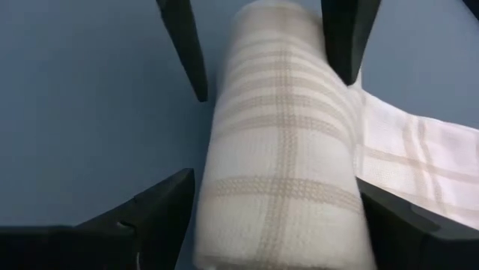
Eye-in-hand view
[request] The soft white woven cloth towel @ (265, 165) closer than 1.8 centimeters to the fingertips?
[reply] No.
